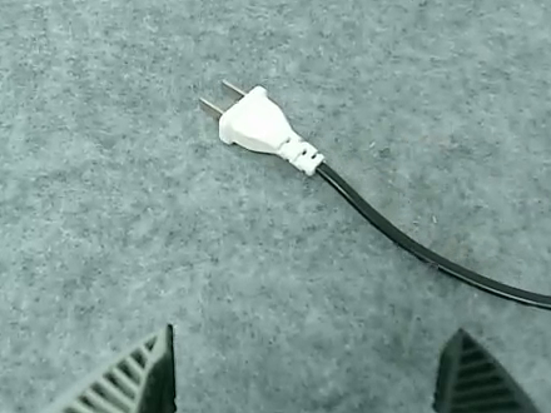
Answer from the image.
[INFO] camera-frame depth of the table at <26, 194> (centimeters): 17.1
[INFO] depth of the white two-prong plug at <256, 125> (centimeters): 18.2
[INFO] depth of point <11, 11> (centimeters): 20.0
